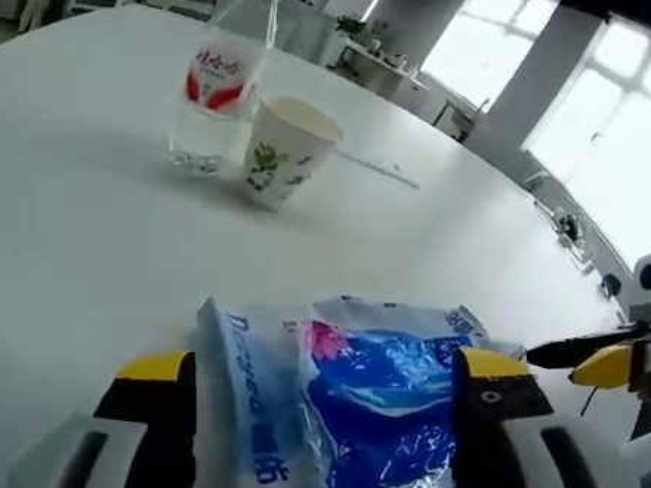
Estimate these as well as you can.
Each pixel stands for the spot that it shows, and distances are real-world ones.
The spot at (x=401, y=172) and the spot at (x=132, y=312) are 17.7 inches apart.
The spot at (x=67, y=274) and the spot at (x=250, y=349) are 4.5 inches apart.
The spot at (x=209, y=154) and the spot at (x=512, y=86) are 127.1 inches apart.
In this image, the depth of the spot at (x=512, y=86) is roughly 93.4 inches.
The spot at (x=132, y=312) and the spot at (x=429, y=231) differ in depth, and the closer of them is the spot at (x=132, y=312).
